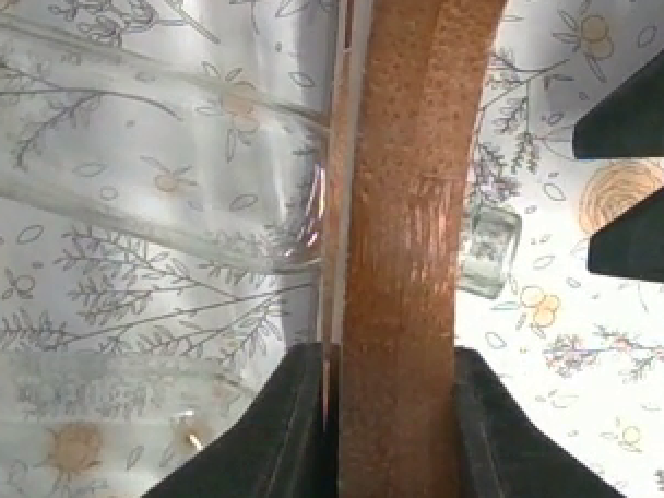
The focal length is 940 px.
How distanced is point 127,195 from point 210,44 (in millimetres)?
64

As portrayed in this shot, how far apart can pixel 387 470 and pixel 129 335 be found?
26.5 centimetres

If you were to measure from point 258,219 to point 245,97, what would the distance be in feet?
0.152

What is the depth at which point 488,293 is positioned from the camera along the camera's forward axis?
0.368 metres

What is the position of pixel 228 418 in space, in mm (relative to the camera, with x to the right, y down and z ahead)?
(-40, 66, 370)

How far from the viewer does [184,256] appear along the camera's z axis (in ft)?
1.190

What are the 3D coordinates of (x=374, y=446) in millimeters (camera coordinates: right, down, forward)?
(5, 24, 115)

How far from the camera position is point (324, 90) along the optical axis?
35.8cm

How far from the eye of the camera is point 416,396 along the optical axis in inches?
4.58

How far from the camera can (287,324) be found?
367 mm

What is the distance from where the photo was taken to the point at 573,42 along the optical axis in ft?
1.176

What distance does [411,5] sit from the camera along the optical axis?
0.109 meters

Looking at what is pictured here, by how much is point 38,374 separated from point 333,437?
0.272 meters

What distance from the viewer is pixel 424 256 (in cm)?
11.8

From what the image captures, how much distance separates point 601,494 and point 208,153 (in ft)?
0.946

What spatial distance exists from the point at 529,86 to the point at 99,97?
163 mm

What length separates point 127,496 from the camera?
0.372 metres

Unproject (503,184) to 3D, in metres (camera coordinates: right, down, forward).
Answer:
(0.068, -0.025, 0.364)
